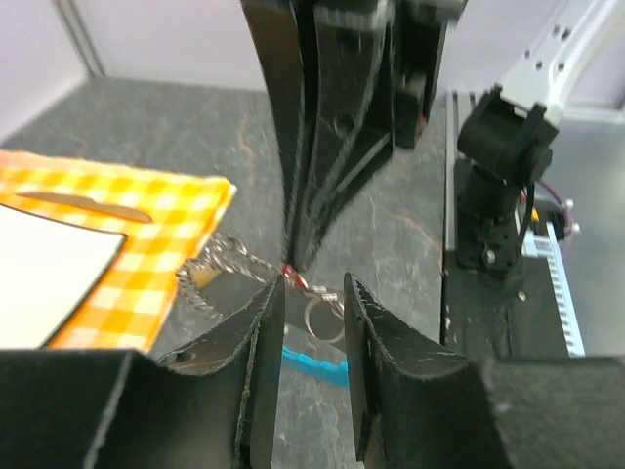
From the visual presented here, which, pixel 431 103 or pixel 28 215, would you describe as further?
pixel 28 215

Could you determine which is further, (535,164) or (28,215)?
(28,215)

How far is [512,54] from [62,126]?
767 mm

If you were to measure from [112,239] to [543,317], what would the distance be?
471 mm

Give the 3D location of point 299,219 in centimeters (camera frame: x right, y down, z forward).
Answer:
(-0.9, -0.7, 17.5)

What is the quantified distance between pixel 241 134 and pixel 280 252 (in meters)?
0.26

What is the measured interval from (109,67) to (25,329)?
639 mm

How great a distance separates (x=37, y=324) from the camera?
1.216 ft

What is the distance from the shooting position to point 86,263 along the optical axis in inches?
16.50

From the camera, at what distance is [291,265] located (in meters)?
0.19

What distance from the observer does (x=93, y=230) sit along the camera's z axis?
1.479ft

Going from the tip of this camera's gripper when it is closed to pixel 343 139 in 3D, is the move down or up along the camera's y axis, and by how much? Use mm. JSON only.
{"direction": "up", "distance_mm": 56}

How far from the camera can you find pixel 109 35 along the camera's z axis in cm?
74.5

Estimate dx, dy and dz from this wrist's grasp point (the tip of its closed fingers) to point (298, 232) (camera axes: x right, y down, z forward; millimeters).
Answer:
(-8, -20, 29)

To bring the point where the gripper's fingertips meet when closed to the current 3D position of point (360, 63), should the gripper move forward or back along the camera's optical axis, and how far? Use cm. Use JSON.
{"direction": "back", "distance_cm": 2.6}

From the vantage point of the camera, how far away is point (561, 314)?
1.256ft

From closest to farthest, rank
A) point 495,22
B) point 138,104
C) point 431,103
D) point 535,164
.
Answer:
point 431,103 → point 535,164 → point 495,22 → point 138,104

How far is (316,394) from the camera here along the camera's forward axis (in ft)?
1.11

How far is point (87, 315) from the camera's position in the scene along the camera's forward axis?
1.275 feet

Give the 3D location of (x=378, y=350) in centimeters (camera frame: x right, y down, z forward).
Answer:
(1.3, 2.4, 8.0)

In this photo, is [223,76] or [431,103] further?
[223,76]

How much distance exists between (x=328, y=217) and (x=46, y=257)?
0.39 m

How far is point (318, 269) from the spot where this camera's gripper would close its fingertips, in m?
0.28

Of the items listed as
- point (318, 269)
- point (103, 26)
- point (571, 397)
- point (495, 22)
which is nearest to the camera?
point (571, 397)

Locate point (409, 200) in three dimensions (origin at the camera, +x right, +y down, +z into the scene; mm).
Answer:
(120, -46, 504)

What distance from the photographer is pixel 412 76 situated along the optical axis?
158mm

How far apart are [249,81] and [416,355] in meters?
0.76
